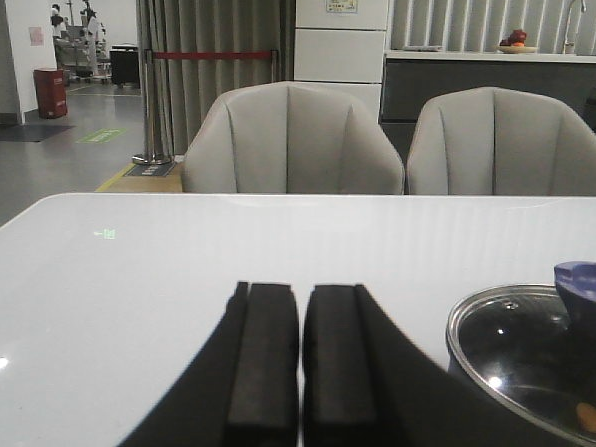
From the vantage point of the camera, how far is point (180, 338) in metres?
0.47

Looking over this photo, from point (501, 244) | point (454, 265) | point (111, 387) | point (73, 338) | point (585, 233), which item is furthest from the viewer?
point (585, 233)

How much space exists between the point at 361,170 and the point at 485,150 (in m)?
0.33

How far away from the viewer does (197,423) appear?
0.227 ft

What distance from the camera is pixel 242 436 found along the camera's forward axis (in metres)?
0.07

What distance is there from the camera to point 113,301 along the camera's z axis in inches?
20.62

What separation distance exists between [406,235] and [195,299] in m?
0.33

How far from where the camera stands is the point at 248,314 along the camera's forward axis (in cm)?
10.1

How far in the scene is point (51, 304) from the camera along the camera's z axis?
51.6 cm

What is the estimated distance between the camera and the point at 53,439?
35.0 centimetres

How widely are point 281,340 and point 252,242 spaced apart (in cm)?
58.9

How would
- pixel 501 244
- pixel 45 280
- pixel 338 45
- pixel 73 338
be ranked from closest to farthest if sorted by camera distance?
pixel 73 338
pixel 45 280
pixel 501 244
pixel 338 45

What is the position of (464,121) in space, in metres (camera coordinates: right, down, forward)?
(0.398, -0.244, 1.163)

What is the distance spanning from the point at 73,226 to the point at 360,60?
2.72m

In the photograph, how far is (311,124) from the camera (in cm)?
114.3

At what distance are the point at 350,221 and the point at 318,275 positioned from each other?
0.19 meters

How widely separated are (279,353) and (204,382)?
0.01 metres

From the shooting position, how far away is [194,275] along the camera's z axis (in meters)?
0.58

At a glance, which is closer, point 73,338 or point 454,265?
point 73,338

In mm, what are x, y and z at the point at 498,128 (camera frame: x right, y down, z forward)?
(486, -231, 1182)

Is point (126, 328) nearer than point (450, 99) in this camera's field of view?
Yes

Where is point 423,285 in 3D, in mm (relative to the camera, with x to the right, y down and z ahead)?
(146, 72, 573)

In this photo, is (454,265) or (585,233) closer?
(454,265)
